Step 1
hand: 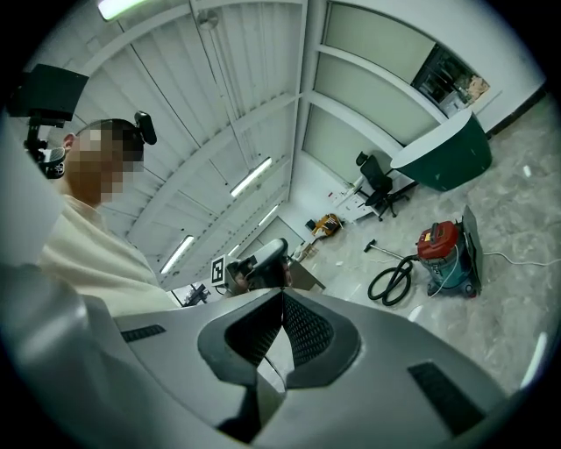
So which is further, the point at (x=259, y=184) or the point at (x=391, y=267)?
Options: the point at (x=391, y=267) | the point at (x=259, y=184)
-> the point at (x=259, y=184)
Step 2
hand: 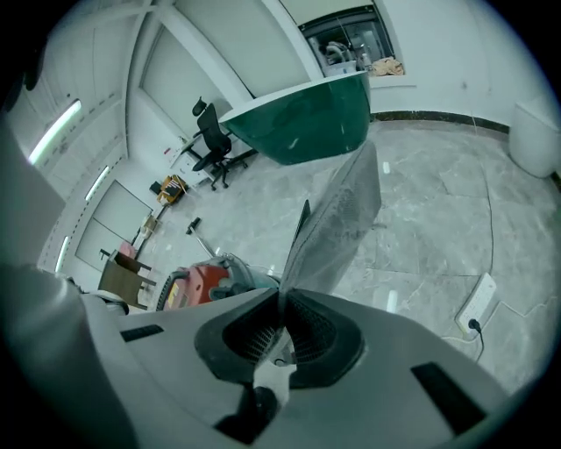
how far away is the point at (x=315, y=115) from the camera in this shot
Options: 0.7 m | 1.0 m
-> 0.7 m
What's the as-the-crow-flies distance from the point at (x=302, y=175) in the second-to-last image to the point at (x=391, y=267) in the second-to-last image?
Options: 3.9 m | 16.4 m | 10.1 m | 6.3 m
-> 3.9 m
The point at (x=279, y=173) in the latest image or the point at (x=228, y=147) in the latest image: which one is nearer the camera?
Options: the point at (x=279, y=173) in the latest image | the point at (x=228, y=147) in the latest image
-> the point at (x=279, y=173) in the latest image
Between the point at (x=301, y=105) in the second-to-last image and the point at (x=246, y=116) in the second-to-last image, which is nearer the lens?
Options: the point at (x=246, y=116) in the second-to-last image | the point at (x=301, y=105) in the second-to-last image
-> the point at (x=246, y=116) in the second-to-last image
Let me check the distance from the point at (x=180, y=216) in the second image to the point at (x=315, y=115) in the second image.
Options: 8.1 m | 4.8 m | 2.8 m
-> 2.8 m
